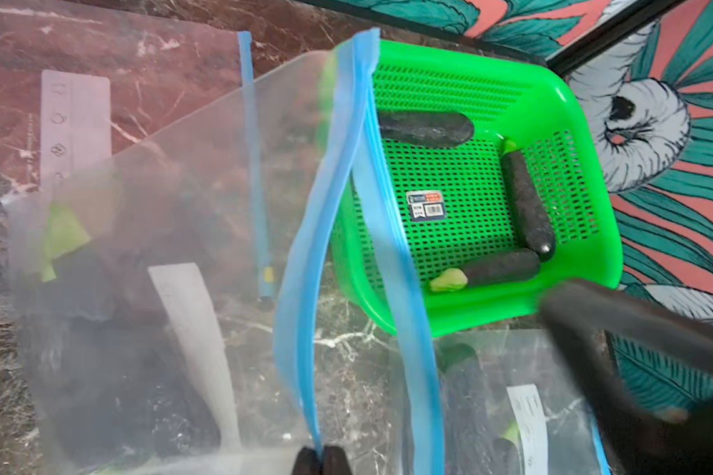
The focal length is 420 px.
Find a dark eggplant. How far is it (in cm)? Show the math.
Pixel: (534, 228)
Edges: (507, 153), (545, 260)
Apparent size = √((545 - 507)² + (260 - 153)²) = 114 px
Physical size ≈ 14.8 cm
Distance = focal length · physical size / apparent size = 420 · 14.8 / 114 = 54.5 cm
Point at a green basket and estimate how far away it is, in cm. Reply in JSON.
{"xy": [517, 100], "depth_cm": 55.8}
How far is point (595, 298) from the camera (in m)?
0.13
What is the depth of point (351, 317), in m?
0.44
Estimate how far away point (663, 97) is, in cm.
62.6
